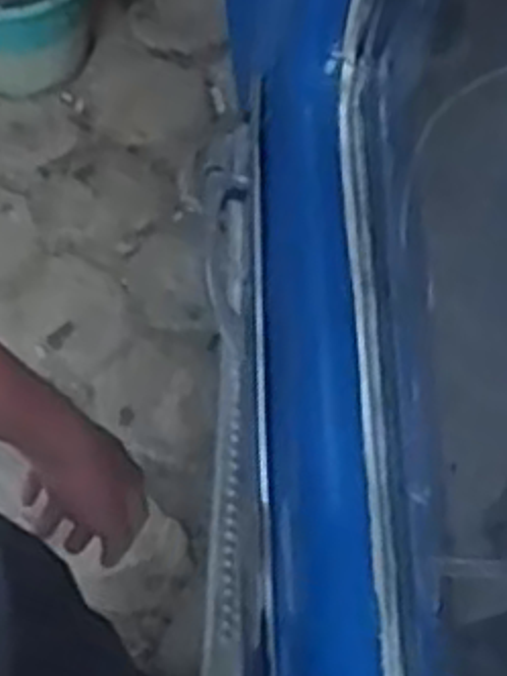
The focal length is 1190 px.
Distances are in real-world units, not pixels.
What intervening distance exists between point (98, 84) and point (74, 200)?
0.815 feet

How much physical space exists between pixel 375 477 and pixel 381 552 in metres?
0.044

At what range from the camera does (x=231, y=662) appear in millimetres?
1276

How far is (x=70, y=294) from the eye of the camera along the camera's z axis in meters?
1.731

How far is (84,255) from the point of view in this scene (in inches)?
70.03

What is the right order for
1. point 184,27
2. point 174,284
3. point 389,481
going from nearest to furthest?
1. point 389,481
2. point 174,284
3. point 184,27

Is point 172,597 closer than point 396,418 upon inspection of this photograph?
No

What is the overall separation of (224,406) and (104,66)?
780mm

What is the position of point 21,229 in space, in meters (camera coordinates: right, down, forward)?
(-0.342, -0.160, 1.800)

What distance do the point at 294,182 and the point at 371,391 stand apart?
0.176m

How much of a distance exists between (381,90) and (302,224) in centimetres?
10.2

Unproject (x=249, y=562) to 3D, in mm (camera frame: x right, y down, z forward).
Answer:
(-4, 259, 1358)

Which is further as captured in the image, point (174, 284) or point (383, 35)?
point (174, 284)

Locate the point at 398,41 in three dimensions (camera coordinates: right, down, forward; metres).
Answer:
(0.088, -0.180, 0.725)

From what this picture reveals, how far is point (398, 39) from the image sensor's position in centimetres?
72.4

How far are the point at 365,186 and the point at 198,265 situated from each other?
1053 mm

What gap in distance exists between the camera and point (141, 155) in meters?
1.875

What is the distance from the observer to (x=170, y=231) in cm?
179.6

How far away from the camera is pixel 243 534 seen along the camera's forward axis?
54.15 inches

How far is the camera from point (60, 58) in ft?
6.365

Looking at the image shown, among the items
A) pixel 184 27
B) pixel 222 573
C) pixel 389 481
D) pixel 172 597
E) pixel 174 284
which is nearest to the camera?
pixel 389 481

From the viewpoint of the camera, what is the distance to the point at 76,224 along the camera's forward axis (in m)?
1.806

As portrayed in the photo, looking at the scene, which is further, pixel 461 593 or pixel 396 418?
pixel 461 593
